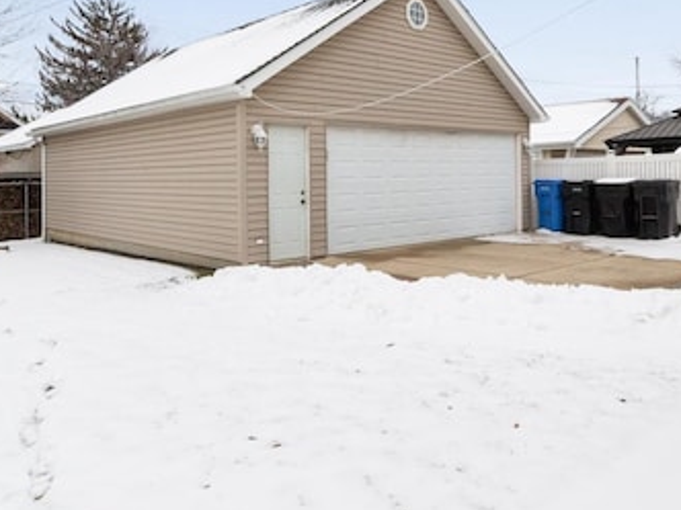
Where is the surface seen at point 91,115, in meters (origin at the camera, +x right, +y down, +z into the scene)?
(-4.86, -2.73, 12.16)

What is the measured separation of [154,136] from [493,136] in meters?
6.90

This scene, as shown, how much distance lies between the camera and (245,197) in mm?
9101

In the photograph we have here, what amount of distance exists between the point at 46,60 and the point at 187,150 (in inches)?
1158

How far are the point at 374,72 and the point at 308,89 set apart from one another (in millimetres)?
1537

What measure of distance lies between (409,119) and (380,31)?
5.42 ft

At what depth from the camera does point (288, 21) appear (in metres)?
12.5

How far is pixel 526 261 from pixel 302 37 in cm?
481

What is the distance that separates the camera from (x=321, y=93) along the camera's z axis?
995 cm

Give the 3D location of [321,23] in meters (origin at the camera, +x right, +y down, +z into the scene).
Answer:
(-0.32, -3.76, 9.94)

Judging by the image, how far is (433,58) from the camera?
11694 mm

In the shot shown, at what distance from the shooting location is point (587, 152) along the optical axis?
25.8 m

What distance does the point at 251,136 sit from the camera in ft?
29.8

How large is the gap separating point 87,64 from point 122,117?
26.5 m

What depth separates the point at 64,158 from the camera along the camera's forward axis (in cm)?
1468

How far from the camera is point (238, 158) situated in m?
9.07

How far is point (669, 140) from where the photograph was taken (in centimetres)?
1688

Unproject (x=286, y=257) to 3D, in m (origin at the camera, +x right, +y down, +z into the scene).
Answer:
(-0.83, 0.01, 9.68)
